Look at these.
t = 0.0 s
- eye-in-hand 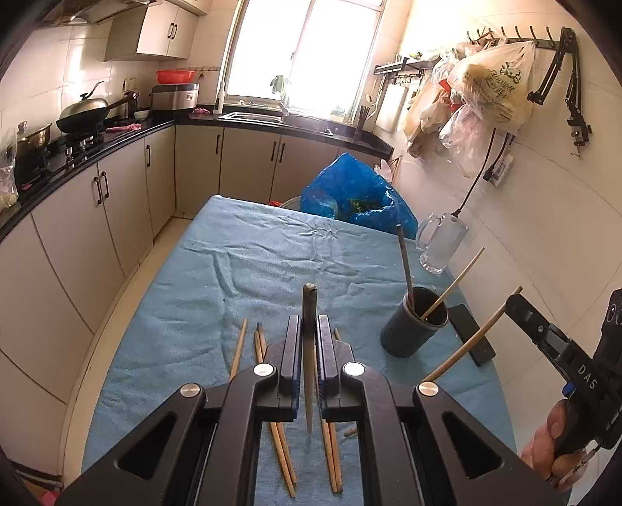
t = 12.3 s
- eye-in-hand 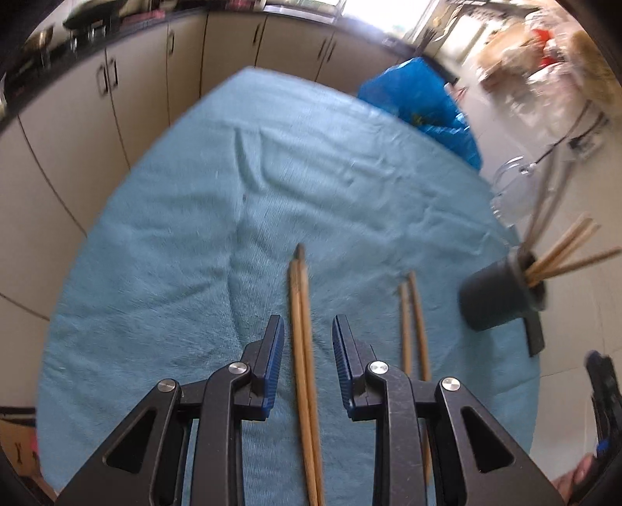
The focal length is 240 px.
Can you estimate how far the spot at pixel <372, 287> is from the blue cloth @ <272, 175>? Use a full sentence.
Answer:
The estimated distance from the spot at pixel <372, 287> to the blue cloth @ <272, 175> is 153 mm.
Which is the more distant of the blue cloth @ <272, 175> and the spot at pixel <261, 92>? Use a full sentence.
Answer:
Given the blue cloth @ <272, 175> and the spot at pixel <261, 92>, the farther one from the lens is the spot at pixel <261, 92>.
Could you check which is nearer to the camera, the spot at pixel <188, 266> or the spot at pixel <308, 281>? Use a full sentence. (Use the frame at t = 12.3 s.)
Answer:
Looking at the spot at pixel <188, 266> and the spot at pixel <308, 281>, the camera sits closer to the spot at pixel <188, 266>.
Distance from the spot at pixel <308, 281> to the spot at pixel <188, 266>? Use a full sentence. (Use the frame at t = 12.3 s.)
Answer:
In the real scene, the spot at pixel <188, 266> and the spot at pixel <308, 281> are separated by 102 mm, point to point.
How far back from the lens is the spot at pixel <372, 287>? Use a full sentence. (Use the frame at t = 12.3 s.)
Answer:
The range from the camera to the spot at pixel <372, 287> is 220 mm.
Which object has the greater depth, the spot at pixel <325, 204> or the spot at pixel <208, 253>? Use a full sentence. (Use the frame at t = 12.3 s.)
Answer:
Of the spot at pixel <325, 204> and the spot at pixel <208, 253>, the more remote from the camera is the spot at pixel <325, 204>.
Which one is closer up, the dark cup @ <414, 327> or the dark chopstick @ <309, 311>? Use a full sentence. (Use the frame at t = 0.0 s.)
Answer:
The nearer to the camera, of the dark cup @ <414, 327> and the dark chopstick @ <309, 311>, is the dark chopstick.
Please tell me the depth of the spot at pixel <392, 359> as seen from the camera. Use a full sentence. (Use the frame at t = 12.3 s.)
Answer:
The range from the camera to the spot at pixel <392, 359> is 194 mm.
